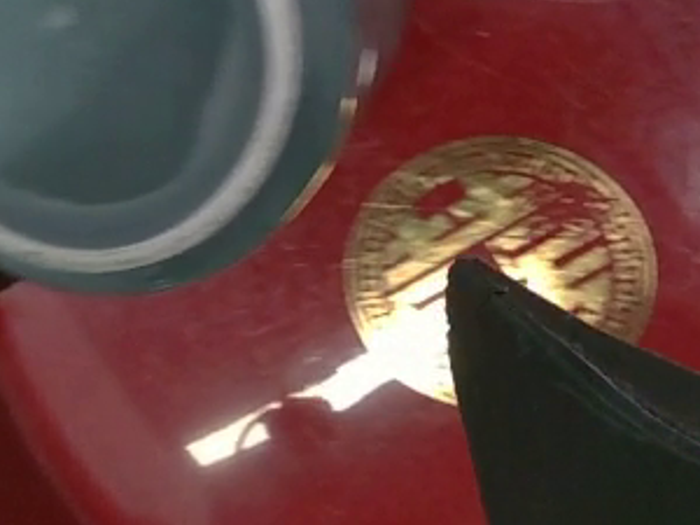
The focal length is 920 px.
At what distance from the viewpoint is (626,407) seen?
0.092 meters

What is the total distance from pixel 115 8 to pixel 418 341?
0.133 metres

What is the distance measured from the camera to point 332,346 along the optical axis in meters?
0.238

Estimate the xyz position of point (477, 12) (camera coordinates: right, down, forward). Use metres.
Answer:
(0.028, -0.055, 0.204)

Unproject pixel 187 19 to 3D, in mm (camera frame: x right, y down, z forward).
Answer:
(-23, -34, 125)

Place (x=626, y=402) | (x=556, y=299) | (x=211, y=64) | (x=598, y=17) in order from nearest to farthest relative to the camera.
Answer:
(x=626, y=402) → (x=211, y=64) → (x=598, y=17) → (x=556, y=299)

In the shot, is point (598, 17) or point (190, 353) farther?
point (190, 353)

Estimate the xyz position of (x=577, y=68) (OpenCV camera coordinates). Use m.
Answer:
(0.049, -0.043, 0.206)

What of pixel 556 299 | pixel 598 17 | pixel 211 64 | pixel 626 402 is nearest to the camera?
pixel 626 402

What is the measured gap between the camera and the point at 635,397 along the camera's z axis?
0.310 ft

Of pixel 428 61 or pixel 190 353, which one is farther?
pixel 190 353

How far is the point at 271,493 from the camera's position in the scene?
25.7 cm

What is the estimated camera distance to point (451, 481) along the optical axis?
249mm

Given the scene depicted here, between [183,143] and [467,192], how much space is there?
10.2 centimetres

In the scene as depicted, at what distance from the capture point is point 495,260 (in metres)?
0.225

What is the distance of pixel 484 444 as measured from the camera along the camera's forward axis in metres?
0.136

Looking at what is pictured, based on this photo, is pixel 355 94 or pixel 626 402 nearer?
pixel 626 402

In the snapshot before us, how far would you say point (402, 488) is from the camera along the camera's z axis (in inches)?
9.91

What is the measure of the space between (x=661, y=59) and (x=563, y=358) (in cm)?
12.1

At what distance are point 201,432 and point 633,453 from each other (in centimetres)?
17.9

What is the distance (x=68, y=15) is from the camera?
0.414 feet

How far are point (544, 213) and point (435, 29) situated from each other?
0.050 metres

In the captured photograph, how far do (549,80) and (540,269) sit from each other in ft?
0.147
